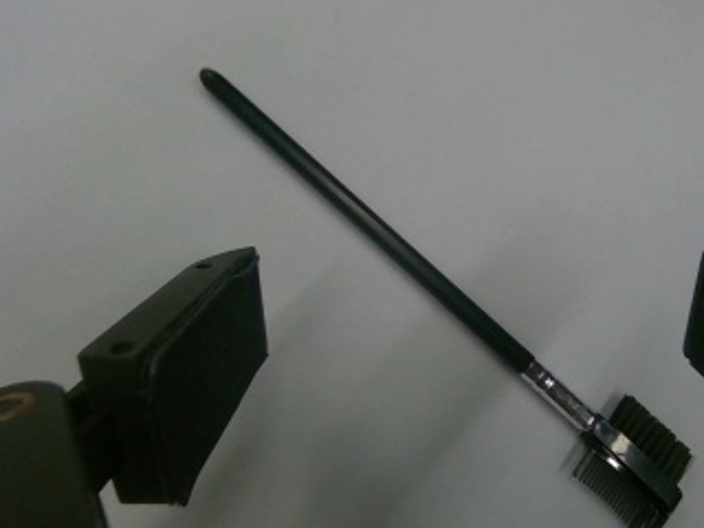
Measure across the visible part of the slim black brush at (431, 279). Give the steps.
Actual span: about 16.0 cm
Edge pixels: (204, 70), (676, 503)
Span in pixels = sqrt((676 - 204)^2 + (503 - 70)^2) = 641 px
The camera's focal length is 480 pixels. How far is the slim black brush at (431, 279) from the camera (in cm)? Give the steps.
Depth = focal length * actual span / span in pixels = 480 * 16.0 / 641 = 12.0 cm
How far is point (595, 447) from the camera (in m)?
0.117
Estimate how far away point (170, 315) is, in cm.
6.9
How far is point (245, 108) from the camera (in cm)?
12.5
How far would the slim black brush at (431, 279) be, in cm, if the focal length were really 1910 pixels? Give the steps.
Depth = focal length * actual span / span in pixels = 1910 * 16.0 / 641 = 47.7 cm
